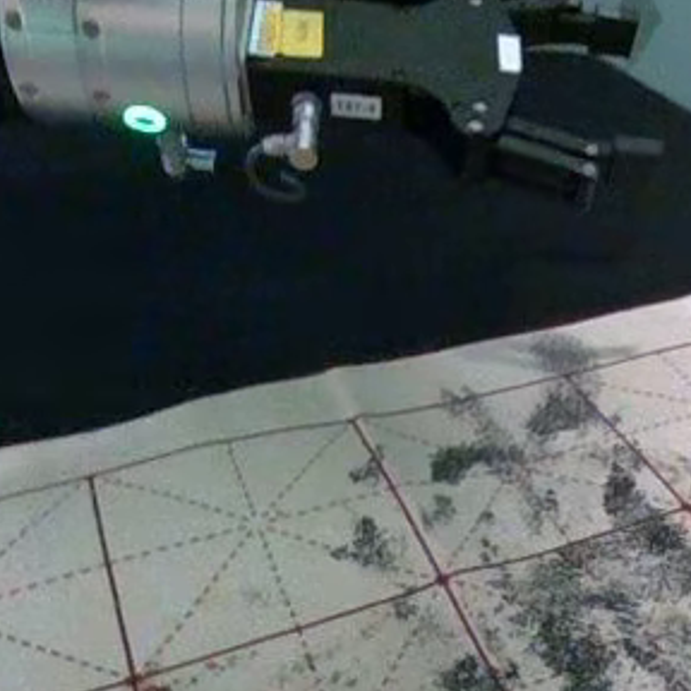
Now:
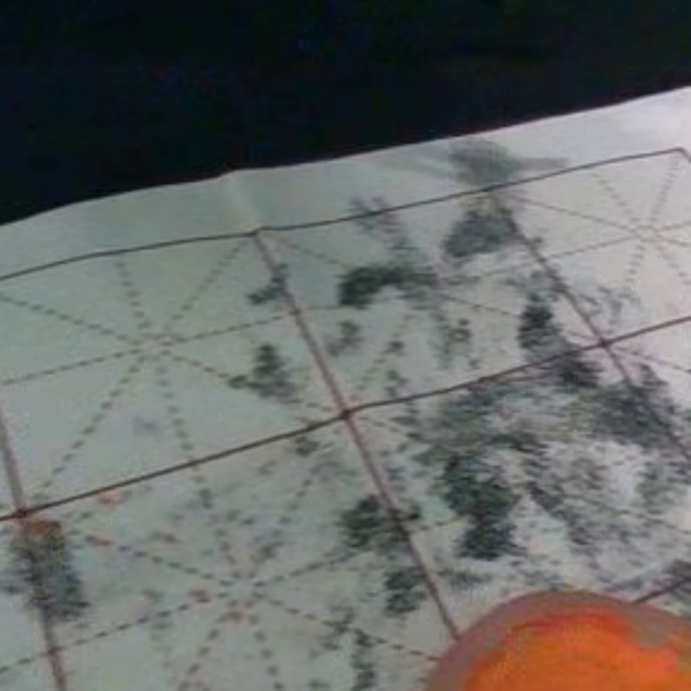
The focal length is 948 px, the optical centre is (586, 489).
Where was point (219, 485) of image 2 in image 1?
[322, 649]
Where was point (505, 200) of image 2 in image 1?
[582, 384]
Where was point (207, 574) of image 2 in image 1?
out of view
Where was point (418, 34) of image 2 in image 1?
[496, 249]
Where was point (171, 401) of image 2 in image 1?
[277, 572]
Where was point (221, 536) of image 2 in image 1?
out of view
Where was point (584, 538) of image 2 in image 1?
out of view
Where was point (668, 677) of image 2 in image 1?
out of view
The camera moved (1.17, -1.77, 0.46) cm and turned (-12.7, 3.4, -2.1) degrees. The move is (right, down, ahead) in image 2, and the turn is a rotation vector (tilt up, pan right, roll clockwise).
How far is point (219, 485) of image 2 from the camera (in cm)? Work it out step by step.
Match in image 1: (322, 649)
Lens distortion: small
Corrected for the turn = (322, 649) rotated by (12.7, -3.4, 2.1) degrees = (262, 427)
Shift in y = 427 - 485 = -58 px
Pixels from centre = 427 - 489 = -62 px
Depth = (focal length × move down - pixels from centre × move ahead) / shift = (948 × (-1.77) - (-62) × 0.46) / (-58) = (-1677.96 - (-28.52)) / (-58) = -1649.44 / (-58) = 28.4 cm
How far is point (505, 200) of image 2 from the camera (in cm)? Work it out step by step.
Match in image 1: (582, 384)
Lens distortion: small
Corrected for the turn = (582, 384) rotated by (12.7, -3.4, 2.1) degrees = (532, 161)
Shift in y = 161 - 200 = -39 px
Pixels from centre = 161 - 489 = -328 px
Depth = (focal length × move down - pixels from centre × move ahead) / shift = (948 × (-1.77) - (-328) × 0.46) / (-39) = (-1677.96 - (-150.88)) / (-39) = -1527.08 / (-39) = 39.2 cm
